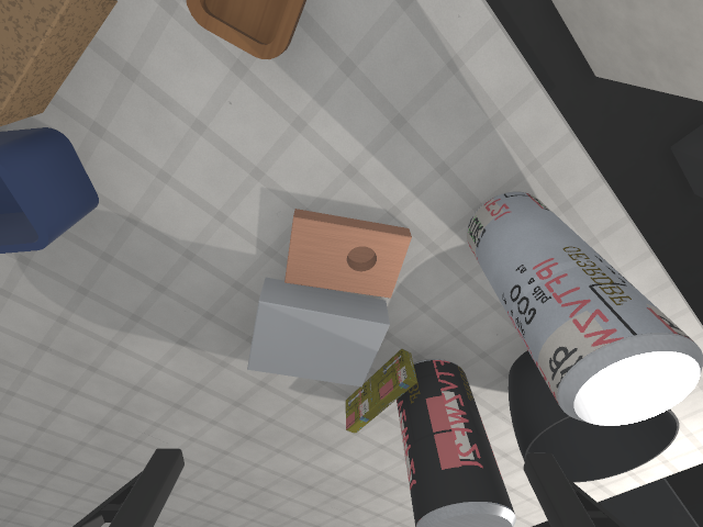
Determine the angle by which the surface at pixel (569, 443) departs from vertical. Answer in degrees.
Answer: 10
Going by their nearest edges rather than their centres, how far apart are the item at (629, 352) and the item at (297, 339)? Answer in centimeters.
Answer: 7.4
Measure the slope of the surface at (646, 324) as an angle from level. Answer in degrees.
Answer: 90
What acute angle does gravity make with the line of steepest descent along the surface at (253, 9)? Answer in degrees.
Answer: 90
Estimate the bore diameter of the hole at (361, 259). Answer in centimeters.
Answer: 2.1
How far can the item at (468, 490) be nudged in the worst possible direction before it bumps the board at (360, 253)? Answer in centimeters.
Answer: 8.5
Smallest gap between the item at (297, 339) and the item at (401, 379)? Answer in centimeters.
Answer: 2.0
